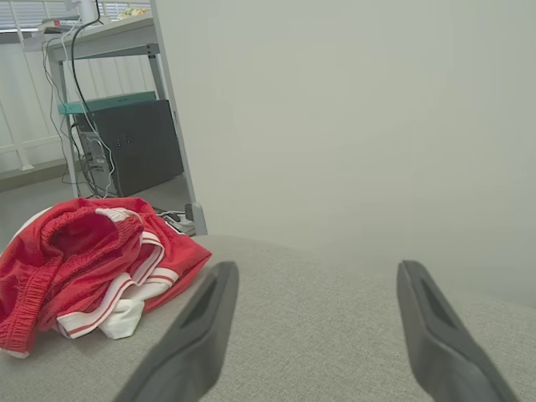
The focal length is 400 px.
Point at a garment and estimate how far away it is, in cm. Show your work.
Position in the image: (79, 269)
Edges: (26, 357), (147, 203)
Size in pixels = √((147 - 26)² + (357 - 203)²) = 196 px
Actual size ≈ 20.8 cm
Depth = focal length × actual size / size in pixels = 400 × 20.8 / 196 = 42.4 cm
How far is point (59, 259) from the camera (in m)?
0.384
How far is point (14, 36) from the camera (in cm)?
231.9
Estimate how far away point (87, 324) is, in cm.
37.2
